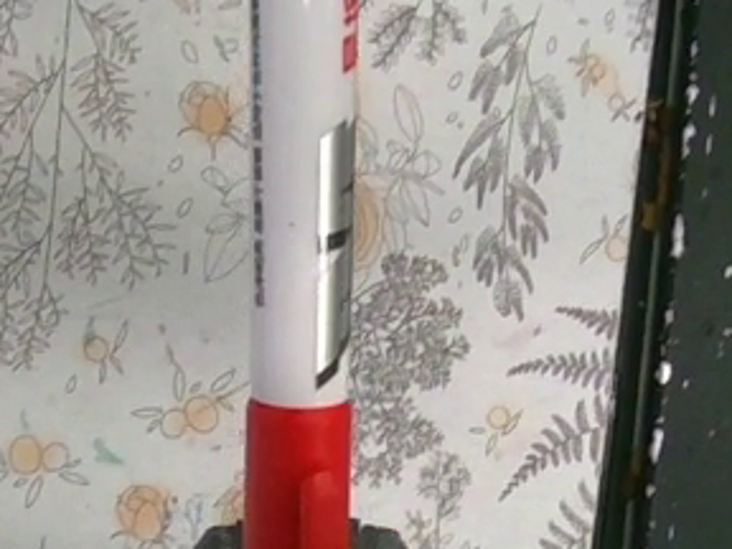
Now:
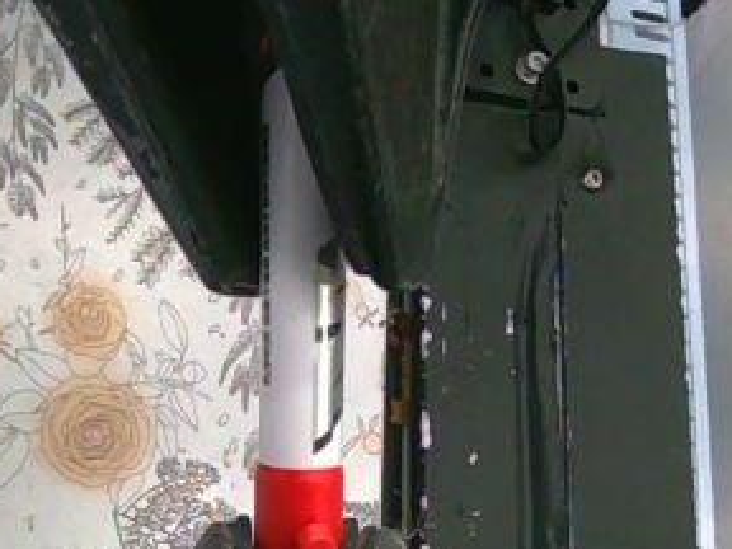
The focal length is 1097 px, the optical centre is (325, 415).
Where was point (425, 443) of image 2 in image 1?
[677, 251]
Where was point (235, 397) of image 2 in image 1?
[469, 192]
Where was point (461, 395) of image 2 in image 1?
[723, 200]
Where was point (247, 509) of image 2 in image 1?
[474, 311]
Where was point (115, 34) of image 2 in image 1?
moved
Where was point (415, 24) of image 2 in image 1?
moved
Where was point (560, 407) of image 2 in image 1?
out of view
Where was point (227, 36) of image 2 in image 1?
moved
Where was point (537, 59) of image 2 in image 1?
out of view
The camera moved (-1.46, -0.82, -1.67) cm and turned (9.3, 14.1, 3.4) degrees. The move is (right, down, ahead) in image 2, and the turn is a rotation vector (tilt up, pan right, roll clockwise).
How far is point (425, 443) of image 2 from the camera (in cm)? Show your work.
Match in image 1: (677, 251)
Lens distortion: small
With the camera's turn undone = (677, 251) rotated by (-9.3, -14.1, -3.4) degrees = (389, 423)
Shift in x = 389 − 425 = -36 px
Pixels from centre = 389 − 325 = 64 px
Depth = (focal length × move right − pixels from centre × move ahead) / shift = (1097 × (-1.46) − 64 × (-1.67)) / (-36) = (-1601.62 − (-106.88)) / (-36) = -1494.74 / (-36) = 41.5 cm
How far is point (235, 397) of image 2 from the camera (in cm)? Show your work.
Match in image 1: (469, 192)
Lens distortion: small
With the camera's turn undone = (469, 192) rotated by (-9.3, -14.1, -3.4) degrees = (189, 374)
Shift in x = 189 − 235 = -46 px
Pixels from centre = 189 − 325 = -136 px
Depth = (focal length × move right − pixels from centre × move ahead) / shift = (1097 × (-1.46) − (-136) × (-1.67)) / (-46) = (-1601.62 − 227.12) / (-46) = -1828.74 / (-46) = 39.8 cm
